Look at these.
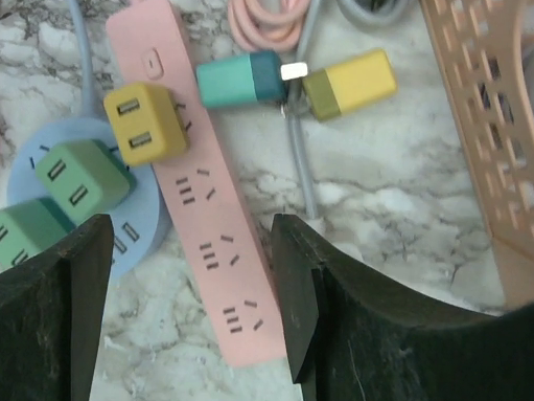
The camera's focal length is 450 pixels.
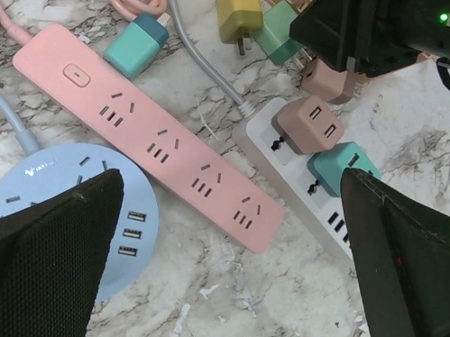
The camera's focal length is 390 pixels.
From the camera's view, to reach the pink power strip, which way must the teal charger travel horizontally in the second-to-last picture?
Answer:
left
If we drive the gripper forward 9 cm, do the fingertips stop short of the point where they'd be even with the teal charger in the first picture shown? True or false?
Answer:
true
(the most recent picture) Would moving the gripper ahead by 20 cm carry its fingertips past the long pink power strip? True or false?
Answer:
true
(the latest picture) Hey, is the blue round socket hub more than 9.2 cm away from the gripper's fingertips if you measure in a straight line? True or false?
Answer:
true
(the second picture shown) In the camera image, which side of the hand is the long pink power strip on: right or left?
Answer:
left
